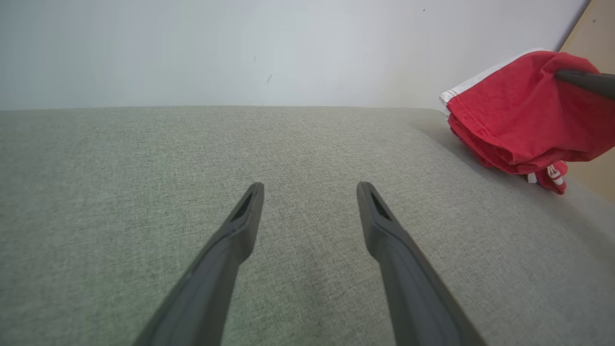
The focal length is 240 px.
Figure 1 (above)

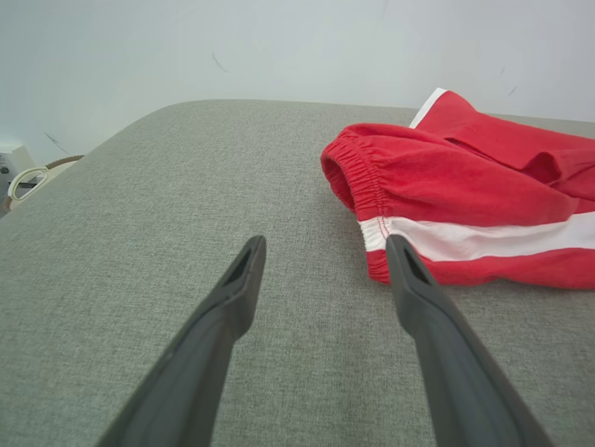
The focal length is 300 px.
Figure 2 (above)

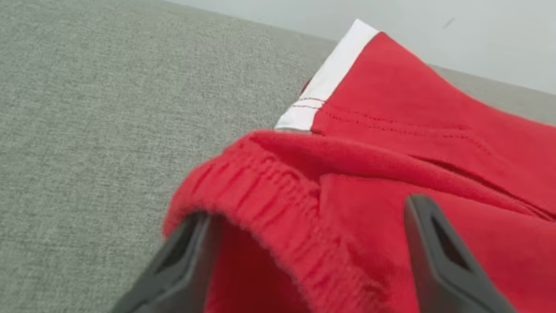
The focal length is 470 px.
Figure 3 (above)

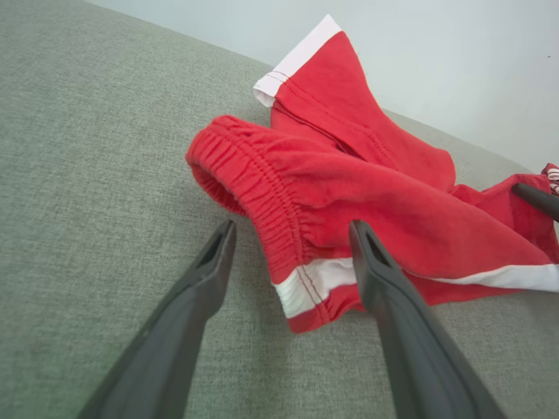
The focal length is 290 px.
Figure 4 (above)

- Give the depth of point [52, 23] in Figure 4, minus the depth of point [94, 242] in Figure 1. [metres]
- 0.111 metres
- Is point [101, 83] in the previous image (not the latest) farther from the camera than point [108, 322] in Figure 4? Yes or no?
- yes
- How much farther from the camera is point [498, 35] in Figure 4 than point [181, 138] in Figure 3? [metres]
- 0.333 metres
